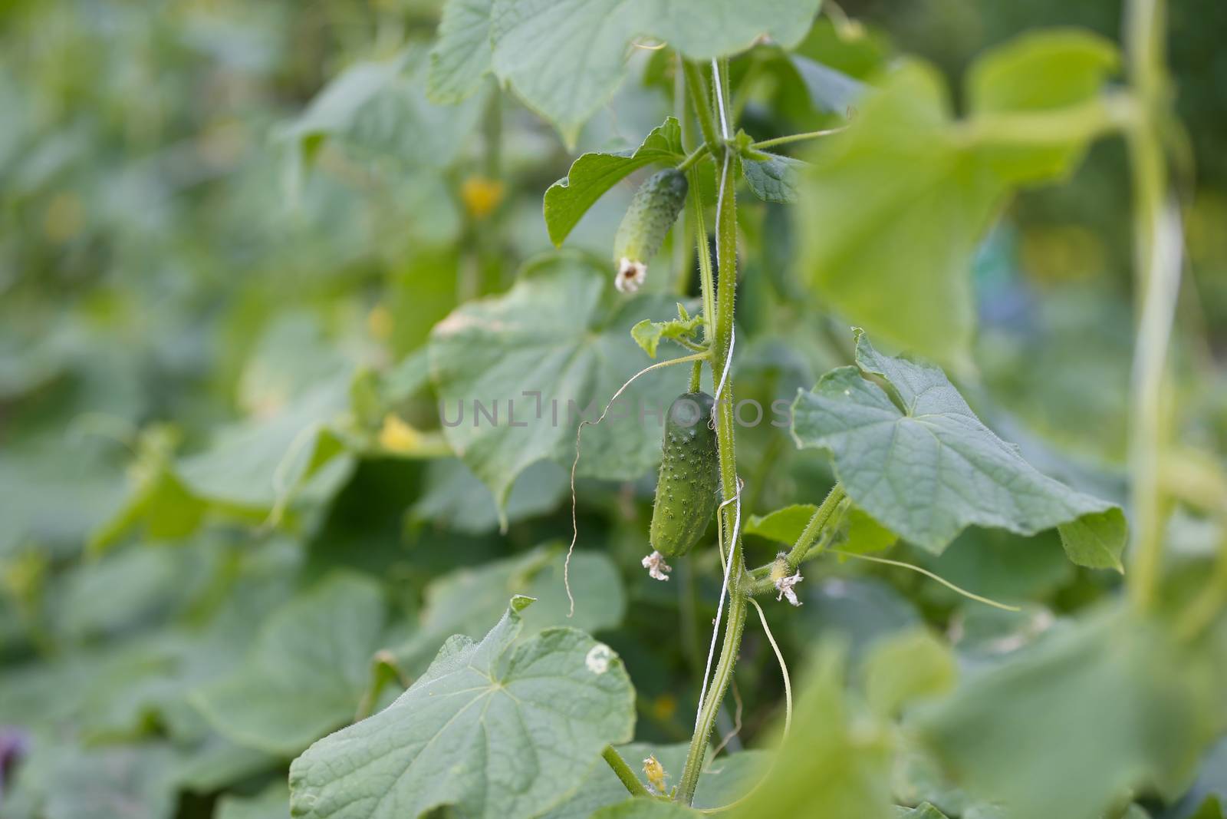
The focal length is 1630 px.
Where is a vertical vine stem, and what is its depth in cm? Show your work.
Position in the image: (725, 434)
Edges: (689, 802), (725, 71)
Size in the image = sqrt((725 - 689)**2 + (802 - 71)**2) = 732 px
True size ~ 27.6 cm
Depth = focal length * true size / size in the image = 1630 * 27.6 / 732 = 61.5 cm
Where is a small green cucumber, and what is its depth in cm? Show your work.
Position in the image: (686, 477)
Edges: (675, 555), (697, 393)
Size in the image = sqrt((697 - 675)**2 + (555 - 393)**2) = 163 px
True size ~ 6.2 cm
Depth = focal length * true size / size in the image = 1630 * 6.2 / 163 = 62.0 cm
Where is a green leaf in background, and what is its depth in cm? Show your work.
Position in the image: (934, 186)
Edges: (836, 307), (1059, 32)
Size in the image = sqrt((1059 - 836)**2 + (307 - 32)**2) = 354 px
True size ~ 10.4 cm
Depth = focal length * true size / size in the image = 1630 * 10.4 / 354 = 47.9 cm
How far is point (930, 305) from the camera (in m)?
0.484
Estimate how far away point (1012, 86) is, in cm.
47.6
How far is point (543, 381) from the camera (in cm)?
77.9
